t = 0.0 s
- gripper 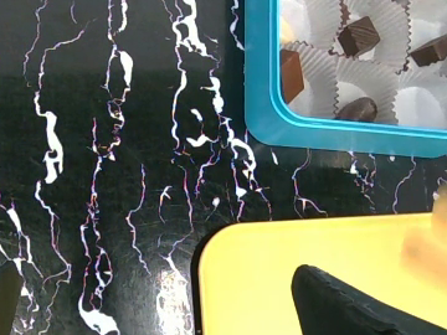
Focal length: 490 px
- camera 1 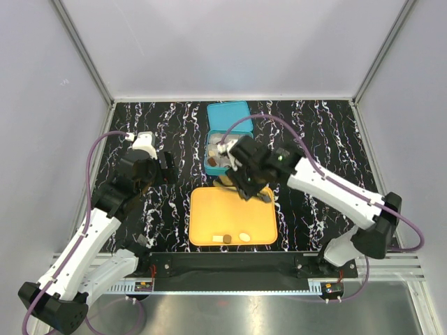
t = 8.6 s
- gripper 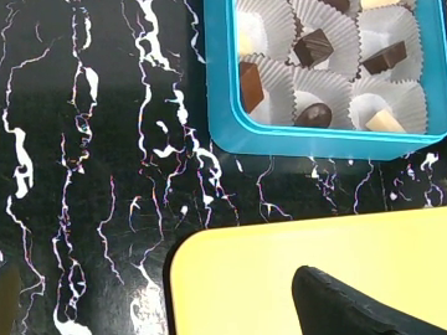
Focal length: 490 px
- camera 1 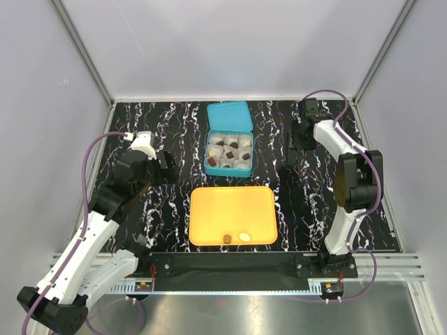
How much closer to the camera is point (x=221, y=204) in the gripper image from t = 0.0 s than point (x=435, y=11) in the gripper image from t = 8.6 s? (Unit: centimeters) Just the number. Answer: 7.0
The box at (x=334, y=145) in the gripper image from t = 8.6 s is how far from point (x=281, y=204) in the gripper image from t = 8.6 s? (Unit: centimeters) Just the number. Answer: 6.1
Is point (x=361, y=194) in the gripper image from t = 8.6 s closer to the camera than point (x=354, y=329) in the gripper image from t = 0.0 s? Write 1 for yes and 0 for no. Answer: 0
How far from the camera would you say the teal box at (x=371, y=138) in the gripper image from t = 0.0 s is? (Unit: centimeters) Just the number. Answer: 37.3
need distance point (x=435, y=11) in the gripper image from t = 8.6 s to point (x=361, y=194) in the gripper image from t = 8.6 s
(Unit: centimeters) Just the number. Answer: 16.1
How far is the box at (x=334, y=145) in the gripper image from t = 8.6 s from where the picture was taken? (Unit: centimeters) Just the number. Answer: 39.2
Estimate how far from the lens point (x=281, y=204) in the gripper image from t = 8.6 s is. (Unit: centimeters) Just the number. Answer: 40.1
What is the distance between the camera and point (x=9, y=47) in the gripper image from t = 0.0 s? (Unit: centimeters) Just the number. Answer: 34.3
